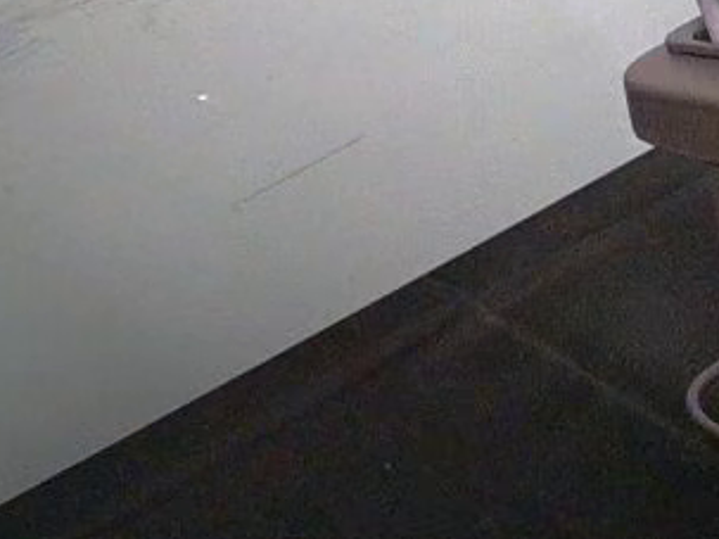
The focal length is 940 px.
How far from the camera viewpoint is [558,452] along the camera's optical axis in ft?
1.28

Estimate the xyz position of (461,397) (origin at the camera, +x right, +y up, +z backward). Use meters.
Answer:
(0.043, -0.056, -0.425)

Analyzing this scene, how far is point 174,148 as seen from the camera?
0.69 metres

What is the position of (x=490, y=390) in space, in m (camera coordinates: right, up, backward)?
(0.056, -0.053, -0.425)

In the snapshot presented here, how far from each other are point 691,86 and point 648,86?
11 mm

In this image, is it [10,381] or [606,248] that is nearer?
[606,248]

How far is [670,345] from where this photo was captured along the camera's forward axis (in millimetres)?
429

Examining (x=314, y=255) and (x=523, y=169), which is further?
(x=523, y=169)

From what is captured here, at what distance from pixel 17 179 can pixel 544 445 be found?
1.394ft

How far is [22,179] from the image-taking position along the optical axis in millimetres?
646

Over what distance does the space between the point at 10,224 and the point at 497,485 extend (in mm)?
424

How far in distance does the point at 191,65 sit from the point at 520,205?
33.6cm

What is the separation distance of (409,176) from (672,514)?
0.47 meters

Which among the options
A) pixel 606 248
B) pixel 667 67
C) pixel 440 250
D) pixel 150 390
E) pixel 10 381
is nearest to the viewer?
pixel 667 67

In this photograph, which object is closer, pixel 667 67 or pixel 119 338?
pixel 667 67

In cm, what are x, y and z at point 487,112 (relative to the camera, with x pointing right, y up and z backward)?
(10.6, 13.3, -80.6)

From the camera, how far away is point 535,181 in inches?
33.66

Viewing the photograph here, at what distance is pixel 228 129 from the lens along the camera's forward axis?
0.70 metres

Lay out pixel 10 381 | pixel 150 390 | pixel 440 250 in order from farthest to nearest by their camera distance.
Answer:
pixel 440 250 → pixel 150 390 → pixel 10 381

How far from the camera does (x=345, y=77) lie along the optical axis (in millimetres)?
733

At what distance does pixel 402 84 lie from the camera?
758mm

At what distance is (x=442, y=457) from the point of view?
1.315 ft

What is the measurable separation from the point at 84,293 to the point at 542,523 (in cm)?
43.8
